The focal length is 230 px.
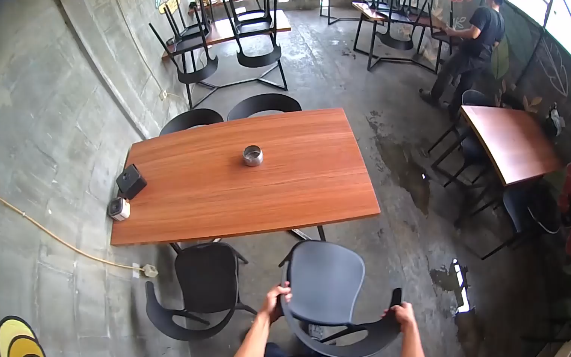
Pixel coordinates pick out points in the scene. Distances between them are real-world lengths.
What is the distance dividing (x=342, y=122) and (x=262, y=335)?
3.158ft

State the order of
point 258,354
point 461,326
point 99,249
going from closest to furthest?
point 258,354
point 99,249
point 461,326

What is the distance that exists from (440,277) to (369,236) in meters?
0.672

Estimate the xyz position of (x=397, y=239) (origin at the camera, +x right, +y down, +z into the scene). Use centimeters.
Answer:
(81.5, 43.0, 149.5)

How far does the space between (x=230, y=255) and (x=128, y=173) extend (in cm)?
64.4

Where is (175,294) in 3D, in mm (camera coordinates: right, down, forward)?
(-741, 758, 1271)

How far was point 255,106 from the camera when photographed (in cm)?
122.4

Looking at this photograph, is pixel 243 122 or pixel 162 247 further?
pixel 162 247

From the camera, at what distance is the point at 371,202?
33.51 inches

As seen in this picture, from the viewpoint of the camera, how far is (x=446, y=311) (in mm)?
1179

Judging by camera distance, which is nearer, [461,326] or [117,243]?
[117,243]

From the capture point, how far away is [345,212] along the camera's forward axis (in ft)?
2.788

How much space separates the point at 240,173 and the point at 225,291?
0.558 meters

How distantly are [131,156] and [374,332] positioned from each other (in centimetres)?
146.4

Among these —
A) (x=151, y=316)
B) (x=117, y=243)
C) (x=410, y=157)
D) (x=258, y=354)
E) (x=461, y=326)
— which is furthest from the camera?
(x=410, y=157)

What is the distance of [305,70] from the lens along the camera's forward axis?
2.539 meters

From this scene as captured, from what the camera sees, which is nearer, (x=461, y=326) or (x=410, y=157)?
(x=461, y=326)

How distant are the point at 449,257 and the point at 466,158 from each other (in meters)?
0.783

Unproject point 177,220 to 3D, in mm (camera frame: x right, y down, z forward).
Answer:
(-454, 170, 887)

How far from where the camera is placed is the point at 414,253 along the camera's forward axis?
4.653 feet

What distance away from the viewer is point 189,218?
2.916 ft

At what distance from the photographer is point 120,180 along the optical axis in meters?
0.900

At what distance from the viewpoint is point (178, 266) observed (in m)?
1.026
